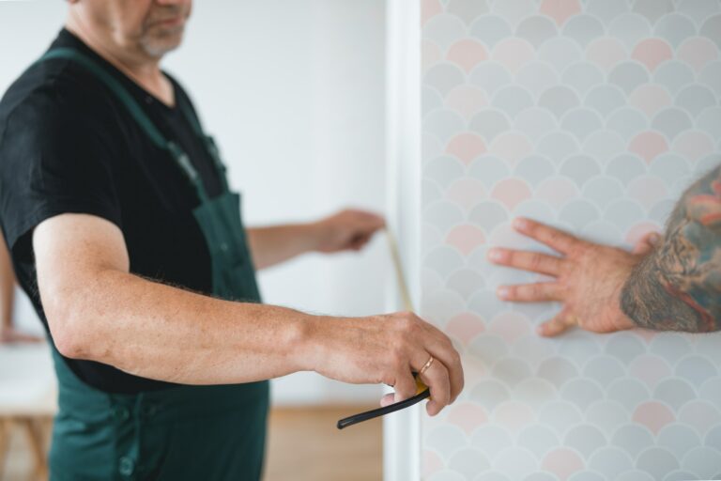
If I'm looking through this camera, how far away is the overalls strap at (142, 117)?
50.8in.
